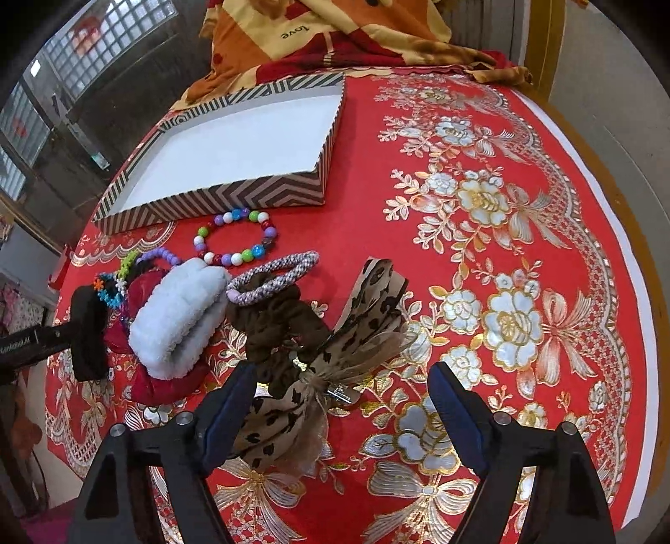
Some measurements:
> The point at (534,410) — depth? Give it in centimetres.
Depth: 11.5 centimetres.
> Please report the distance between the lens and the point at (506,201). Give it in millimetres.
About 176 millimetres from the camera.
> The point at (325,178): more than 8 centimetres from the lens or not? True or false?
true
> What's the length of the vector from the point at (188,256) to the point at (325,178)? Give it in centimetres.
It's about 13.5 centimetres.
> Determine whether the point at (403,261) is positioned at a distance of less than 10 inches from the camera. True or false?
true
